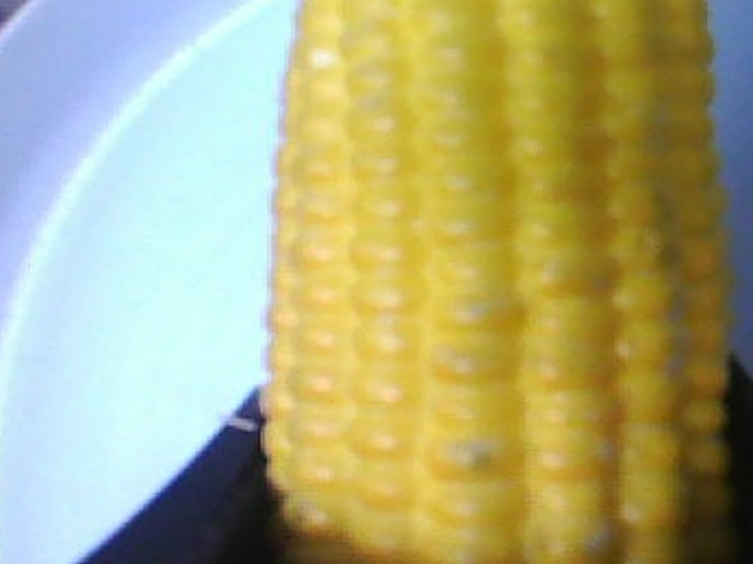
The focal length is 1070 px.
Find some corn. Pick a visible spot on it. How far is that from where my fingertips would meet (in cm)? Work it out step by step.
Where the fingertips would meet: at (511, 461), depth ≈ 11.7 cm
Corn: at (498, 313), depth ≈ 8.9 cm
Ahead = object depth - fingertip depth = 8.9 - 11.7 = -2.8 cm
Right of the fingertips ≈ -0.2 cm
Down from the fingertips ≈ -2.0 cm
Straight-line distance = √(ahead² + right² + down²) = √((-2.8)² + (-0.2)² + (-2.0)²) = 3.4 cm
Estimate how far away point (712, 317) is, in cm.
10.1
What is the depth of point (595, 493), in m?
0.09
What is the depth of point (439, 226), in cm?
9.1
